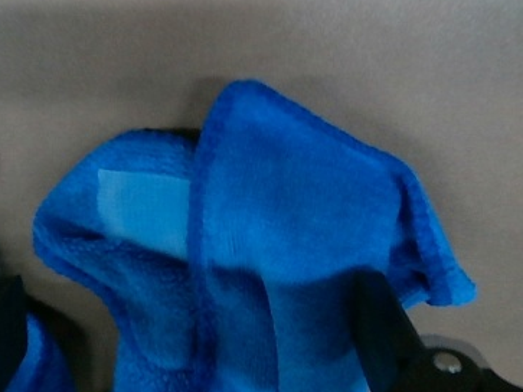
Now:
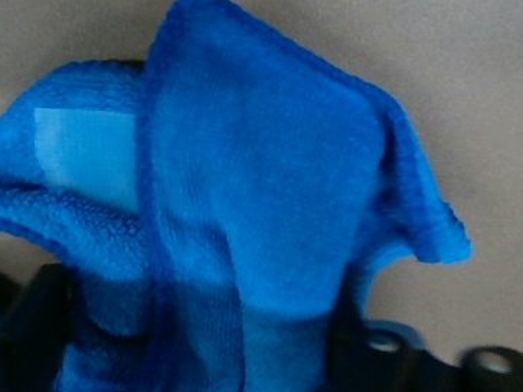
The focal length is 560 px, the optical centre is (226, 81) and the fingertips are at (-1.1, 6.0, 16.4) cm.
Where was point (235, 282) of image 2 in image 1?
[272, 324]
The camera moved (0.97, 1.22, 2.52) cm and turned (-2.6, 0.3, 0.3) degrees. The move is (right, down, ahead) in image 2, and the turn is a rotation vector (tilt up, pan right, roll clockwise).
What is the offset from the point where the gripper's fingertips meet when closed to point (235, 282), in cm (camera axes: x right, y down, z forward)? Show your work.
Same point in image 1: (272, 324)
Lens distortion: small
With the camera's turn undone = (272, 324) rotated by (2.6, -0.3, -0.3) degrees = (269, 294)
Disparity in x = 269 - 235 = 34 px
Pixels from centre = 269 - 226 = 43 px
Depth = (focal length × move right - pixels from centre × move ahead) / disparity = (560 × 0.97 - 43 × 2.52) / 34 = (543.2 - 108.36) / 34 = 434.84 / 34 = 12.8 cm
Right of the camera = (x - centre x) × depth / focal length = (235 - 226) × 12.8 / 560 = 0.2 cm
Down from the camera = (y - centre y) × depth / focal length = (282 - 81) × 12.8 / 560 = 4.6 cm
Offset = (right, down, depth) - fingertips = (0.2, 4.6, 12.8) - (-1.1, 6.0, 16.4) = (1.3, -1.4, -3.6) cm
Between the fingers? maybe
